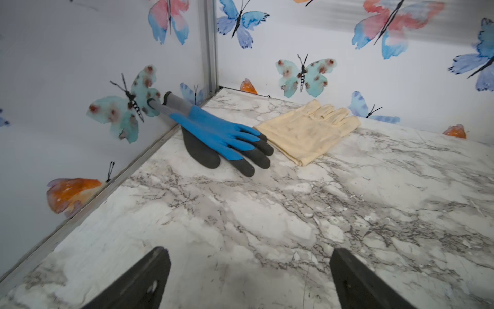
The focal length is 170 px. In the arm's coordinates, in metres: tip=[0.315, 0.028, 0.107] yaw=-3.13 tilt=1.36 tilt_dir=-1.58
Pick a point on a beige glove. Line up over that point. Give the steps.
Beige glove: at (306, 131)
Where the gripper would land: (240, 306)
Gap right in the image ≈ 0.127 m
Gap up in the image ≈ 0.273 m
Image right, in the arm's axes = (cos(yaw), sin(yaw)) = (cos(-3.13), sin(-3.13)) = (-1.000, -0.012)
Image up, in the arm's axes = (-sin(yaw), cos(yaw)) = (0.012, -1.000)
Move = gap right × image right + gap up × image up = 0.127 × (-1.000, -0.012) + 0.273 × (0.012, -1.000) = (-0.124, -0.275) m
New position = tip + move = (0.315, 0.028) + (-0.124, -0.275) = (0.191, -0.247) m
Distance to move = √((-0.124)² + (-0.275)²) = 0.302 m
Lined up already (within 0.02 m)? 0.302 ≥ 0.02, so no
